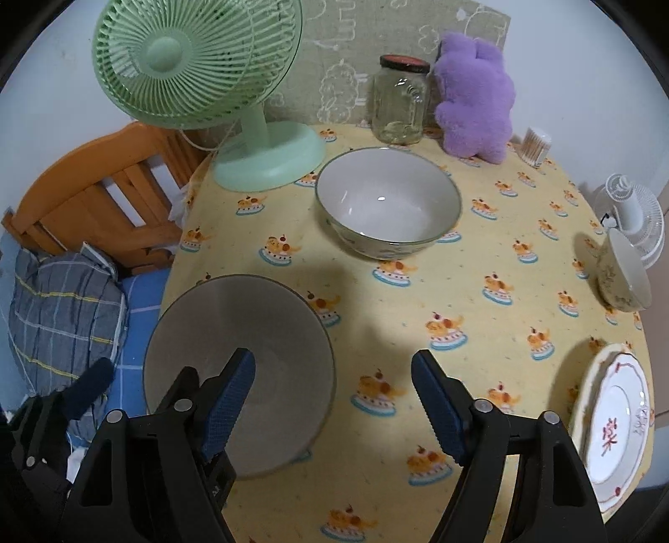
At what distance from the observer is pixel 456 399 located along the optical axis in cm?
7.5

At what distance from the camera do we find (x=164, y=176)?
431 millimetres

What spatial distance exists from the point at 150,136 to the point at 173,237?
317 mm

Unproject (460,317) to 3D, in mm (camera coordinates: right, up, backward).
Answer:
(119, -29, -216)

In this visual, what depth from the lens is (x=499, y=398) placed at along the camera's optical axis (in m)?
0.18

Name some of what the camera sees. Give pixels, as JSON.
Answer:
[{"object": "green fan", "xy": [196, 63]}, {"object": "small white fan", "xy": [632, 212]}, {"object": "glass jar", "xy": [400, 101]}]

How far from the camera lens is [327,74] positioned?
0.31 metres

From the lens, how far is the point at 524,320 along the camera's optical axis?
21.0 cm

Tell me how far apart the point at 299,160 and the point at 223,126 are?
210 mm

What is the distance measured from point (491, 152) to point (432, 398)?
40.0cm

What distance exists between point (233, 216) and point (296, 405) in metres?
0.23

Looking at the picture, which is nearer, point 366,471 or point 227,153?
point 366,471

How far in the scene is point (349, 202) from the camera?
238 millimetres

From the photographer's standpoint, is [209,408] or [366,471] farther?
[366,471]

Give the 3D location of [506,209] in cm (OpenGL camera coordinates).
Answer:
(23.9, 10.6, -28.3)

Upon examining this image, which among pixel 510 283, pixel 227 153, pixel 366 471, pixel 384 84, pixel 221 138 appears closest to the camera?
pixel 366 471

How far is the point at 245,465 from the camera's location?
4.30 inches

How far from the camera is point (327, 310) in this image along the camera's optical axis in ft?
0.74
